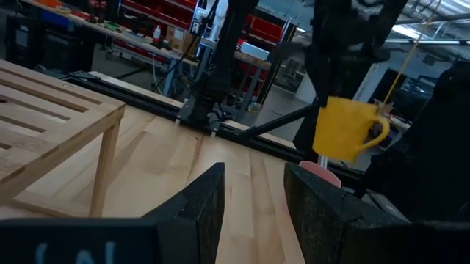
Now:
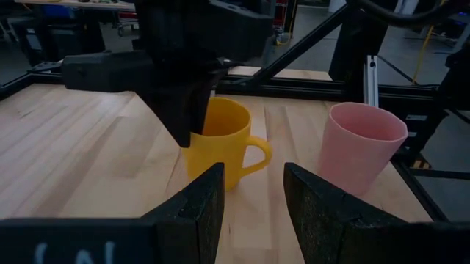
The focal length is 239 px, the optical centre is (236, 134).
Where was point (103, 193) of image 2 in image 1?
[140, 179]
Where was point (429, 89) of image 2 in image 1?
[358, 173]
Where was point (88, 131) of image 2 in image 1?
[122, 135]
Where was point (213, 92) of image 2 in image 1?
[214, 133]
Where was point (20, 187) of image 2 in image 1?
[78, 159]
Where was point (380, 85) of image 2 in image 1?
[328, 161]
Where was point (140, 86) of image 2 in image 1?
moved
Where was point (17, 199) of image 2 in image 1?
[78, 166]
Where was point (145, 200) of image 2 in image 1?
[171, 191]
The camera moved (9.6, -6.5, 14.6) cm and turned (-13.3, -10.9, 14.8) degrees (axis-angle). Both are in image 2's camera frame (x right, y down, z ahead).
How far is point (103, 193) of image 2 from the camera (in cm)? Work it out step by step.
In image 1: (140, 179)
Lens distortion: small
With the camera's turn undone = (140, 179) rotated by (13.3, 10.9, -14.8) degrees = (197, 138)
Parallax in x = 197 - 103 = 94 px
Pixels from centre = 197 - 236 = -39 px
Depth = (focal length * move right - pixels from centre * move ahead) / parallax = (239 * 9.6 - (-39) * 14.6) / 94 = (2294.4 - (-569.4)) / 94 = 2863.8 / 94 = 30.5 cm
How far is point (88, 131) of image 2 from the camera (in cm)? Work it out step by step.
In image 1: (122, 135)
Lens distortion: small
With the camera's turn undone = (122, 135) rotated by (13.3, 10.9, -14.8) degrees = (169, 103)
Parallax in x = 169 - 88 = 81 px
Pixels from centre = 169 - 236 = -67 px
Depth = (focal length * move right - pixels from centre * move ahead) / parallax = (239 * 9.6 - (-67) * 14.6) / 81 = (2294.4 - (-978.2)) / 81 = 3272.6 / 81 = 40.4 cm
